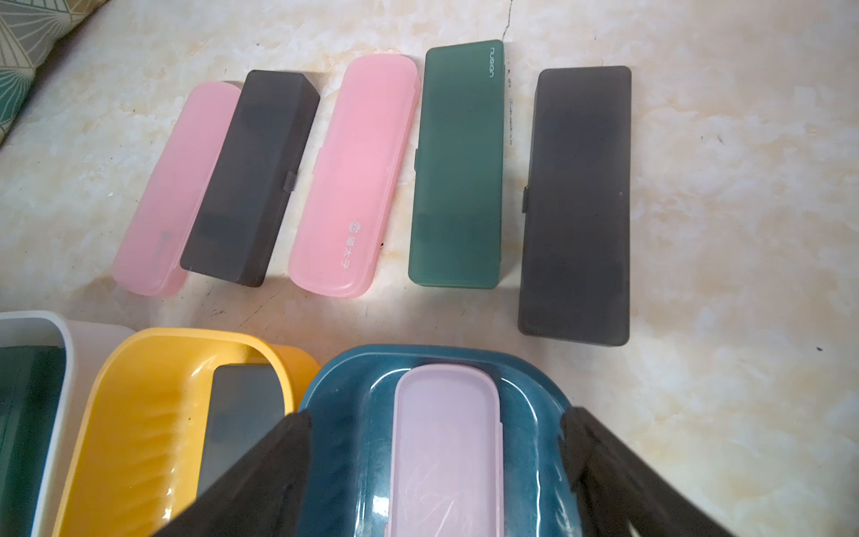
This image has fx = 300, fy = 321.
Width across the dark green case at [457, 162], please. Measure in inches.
Approx. 2.9 inches.

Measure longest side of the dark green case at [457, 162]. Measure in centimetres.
Approx. 20.5 centimetres.

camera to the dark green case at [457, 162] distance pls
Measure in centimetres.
Approx. 25.0 centimetres.

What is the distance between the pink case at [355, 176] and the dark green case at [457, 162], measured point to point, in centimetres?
Approx. 9.4 centimetres.

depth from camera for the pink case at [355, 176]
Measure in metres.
Approx. 0.274 metres.

